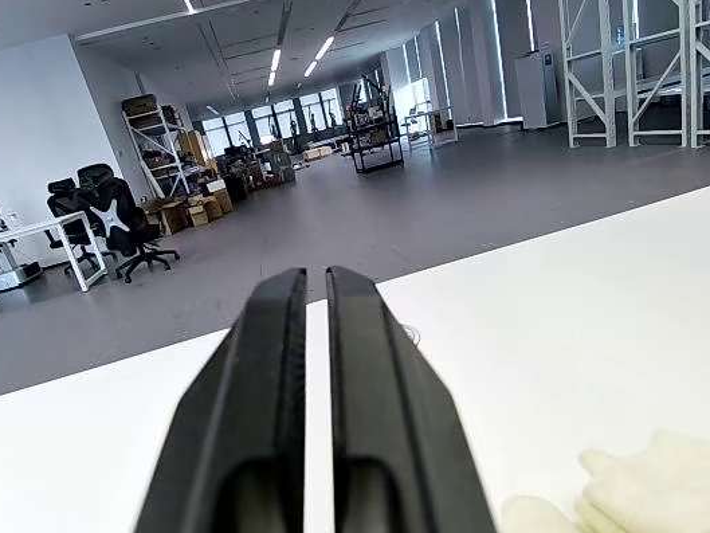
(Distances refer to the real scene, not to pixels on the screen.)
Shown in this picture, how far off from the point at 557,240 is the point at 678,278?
7.74 inches

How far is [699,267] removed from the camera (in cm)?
45.5

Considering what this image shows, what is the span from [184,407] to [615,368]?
1.182ft

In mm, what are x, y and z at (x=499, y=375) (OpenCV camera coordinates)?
(124, 93, 349)

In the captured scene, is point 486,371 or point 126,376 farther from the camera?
point 126,376

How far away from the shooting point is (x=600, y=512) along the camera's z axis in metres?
0.214

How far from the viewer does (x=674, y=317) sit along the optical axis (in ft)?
1.241

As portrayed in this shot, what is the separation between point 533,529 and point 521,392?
124 mm

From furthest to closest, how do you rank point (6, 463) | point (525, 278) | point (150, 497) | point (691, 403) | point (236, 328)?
point (525, 278), point (6, 463), point (691, 403), point (236, 328), point (150, 497)

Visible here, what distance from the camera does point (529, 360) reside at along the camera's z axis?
1.189ft

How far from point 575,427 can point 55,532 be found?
0.379 meters

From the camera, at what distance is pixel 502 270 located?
567mm

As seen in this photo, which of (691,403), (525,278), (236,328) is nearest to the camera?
(236,328)

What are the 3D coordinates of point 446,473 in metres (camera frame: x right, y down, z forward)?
(0.012, 0.027, 0.052)

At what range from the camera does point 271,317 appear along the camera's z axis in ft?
0.242

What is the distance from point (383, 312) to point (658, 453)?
261 mm

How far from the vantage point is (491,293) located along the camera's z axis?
50.4 cm

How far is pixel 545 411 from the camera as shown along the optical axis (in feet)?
0.978

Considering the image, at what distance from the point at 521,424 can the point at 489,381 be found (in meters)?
0.057

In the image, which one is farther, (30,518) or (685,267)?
(685,267)

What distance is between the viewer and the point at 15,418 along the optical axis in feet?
1.546

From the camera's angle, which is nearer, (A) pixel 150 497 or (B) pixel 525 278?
(A) pixel 150 497

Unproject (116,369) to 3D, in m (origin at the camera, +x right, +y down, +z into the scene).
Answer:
(-0.328, 0.142, 0.551)
